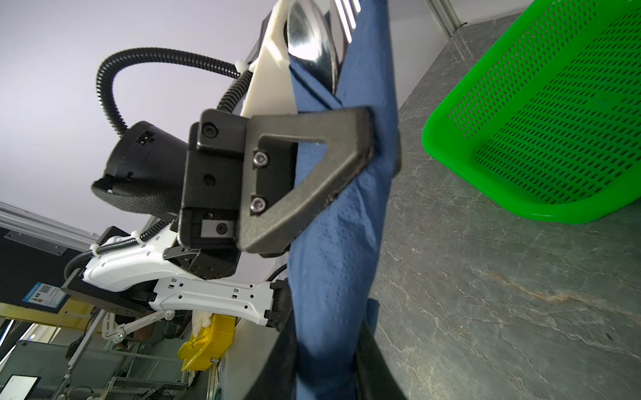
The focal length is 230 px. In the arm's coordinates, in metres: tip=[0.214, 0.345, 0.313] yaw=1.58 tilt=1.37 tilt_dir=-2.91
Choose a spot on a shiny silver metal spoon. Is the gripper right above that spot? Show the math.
Shiny silver metal spoon: at (310, 43)
Going straight down, the gripper lands at: (535, 391)
Offset right in the picture ≈ 0.056 m (as if seen from straight overhead; perspective puts the point's pixel left of the landing spot)
Offset up in the picture ≈ 0.071 m
Picture right, in the arm's axes = (cos(yaw), sin(yaw)) = (cos(1.58), sin(1.58)) = (-0.009, 1.000)
Picture up, in the arm's axes = (-sin(yaw), cos(yaw)) = (-1.000, -0.009)
Move = offset right × picture right + offset up × picture up = 0.056 × (-0.009, 1.000) + 0.071 × (-1.000, -0.009) = (-0.072, 0.055) m
Goal = tip + move = (0.214, 0.345) + (-0.072, 0.055) = (0.142, 0.400) m
Distance to move = √((-0.072)² + 0.055²) = 0.091 m
Lined up (within 0.02 m)? 0.091 ≥ 0.02, so no
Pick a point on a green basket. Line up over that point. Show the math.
Green basket: at (535, 128)
Going straight down, the gripper lands at: (535, 391)
Offset right in the picture ≈ 0.171 m
Offset up in the picture ≈ 0.280 m
Picture right, in the arm's axes = (cos(yaw), sin(yaw)) = (cos(1.58), sin(1.58)) = (-0.009, 1.000)
Picture up, in the arm's axes = (-sin(yaw), cos(yaw)) = (-1.000, -0.009)
Move = offset right × picture right + offset up × picture up = 0.171 × (-0.009, 1.000) + 0.280 × (-1.000, -0.009) = (-0.282, 0.168) m
Goal = tip + move = (0.214, 0.345) + (-0.282, 0.168) = (-0.068, 0.513) m
Distance to move = √((-0.282)² + 0.168²) = 0.328 m
Lined up already (within 0.02 m)? 0.328 ≥ 0.02, so no
